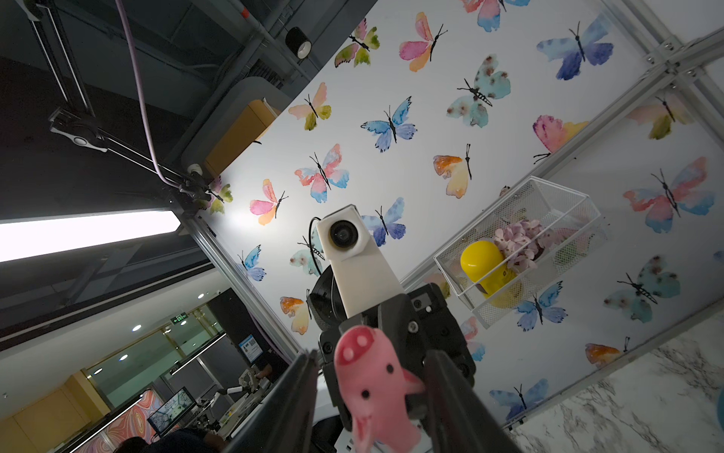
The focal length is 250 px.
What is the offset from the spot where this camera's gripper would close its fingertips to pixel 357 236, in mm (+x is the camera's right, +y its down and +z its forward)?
(-5, -44, 78)

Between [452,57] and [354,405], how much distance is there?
0.699 meters

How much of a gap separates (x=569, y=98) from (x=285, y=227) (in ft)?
2.422

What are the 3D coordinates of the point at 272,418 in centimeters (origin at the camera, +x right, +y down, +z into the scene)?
(-2.4, 4.8, 6.7)

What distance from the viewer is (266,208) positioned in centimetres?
71.9

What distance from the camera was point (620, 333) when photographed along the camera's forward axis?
23.03 inches

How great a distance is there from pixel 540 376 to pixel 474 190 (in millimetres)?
464

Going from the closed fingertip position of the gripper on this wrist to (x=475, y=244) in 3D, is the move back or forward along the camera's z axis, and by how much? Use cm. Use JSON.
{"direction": "forward", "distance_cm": 39.1}

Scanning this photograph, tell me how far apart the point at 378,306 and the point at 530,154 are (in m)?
0.603

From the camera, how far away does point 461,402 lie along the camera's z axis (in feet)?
0.234

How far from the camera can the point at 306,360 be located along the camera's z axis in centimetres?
9.1

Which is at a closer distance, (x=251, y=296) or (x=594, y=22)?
(x=594, y=22)

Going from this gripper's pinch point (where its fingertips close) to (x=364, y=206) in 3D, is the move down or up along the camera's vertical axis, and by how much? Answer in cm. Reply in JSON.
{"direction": "up", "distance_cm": 9.8}

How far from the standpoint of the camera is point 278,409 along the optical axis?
0.070 meters

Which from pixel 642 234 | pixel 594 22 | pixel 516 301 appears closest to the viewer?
pixel 516 301

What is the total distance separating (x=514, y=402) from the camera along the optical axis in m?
0.651

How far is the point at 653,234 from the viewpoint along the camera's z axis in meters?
0.549

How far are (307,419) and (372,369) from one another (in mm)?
26

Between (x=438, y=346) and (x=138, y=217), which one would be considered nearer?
(x=438, y=346)

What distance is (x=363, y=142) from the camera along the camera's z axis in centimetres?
66.9

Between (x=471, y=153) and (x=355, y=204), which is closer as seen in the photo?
(x=471, y=153)

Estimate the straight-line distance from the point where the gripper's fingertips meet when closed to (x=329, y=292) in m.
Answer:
0.151

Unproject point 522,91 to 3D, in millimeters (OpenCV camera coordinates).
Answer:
(358, -281, 572)

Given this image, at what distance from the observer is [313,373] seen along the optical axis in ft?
0.305

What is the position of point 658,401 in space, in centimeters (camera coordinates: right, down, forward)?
(51.1, 28.7, 43.9)

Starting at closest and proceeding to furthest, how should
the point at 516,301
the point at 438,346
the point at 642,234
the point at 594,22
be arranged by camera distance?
the point at 438,346 → the point at 516,301 → the point at 594,22 → the point at 642,234

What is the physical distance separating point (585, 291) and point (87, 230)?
3.495 feet
